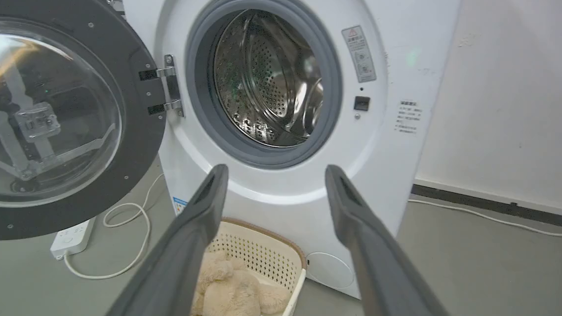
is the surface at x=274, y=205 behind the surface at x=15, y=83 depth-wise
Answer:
yes
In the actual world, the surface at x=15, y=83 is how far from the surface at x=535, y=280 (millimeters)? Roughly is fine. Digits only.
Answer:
1197
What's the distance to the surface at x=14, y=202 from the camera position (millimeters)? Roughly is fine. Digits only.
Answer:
380
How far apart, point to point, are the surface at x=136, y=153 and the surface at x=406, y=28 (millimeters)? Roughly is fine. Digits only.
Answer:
540
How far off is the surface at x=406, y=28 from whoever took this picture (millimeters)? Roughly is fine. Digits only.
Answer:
308
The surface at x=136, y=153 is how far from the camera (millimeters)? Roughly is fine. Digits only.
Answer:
516
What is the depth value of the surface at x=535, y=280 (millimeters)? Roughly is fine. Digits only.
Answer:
630
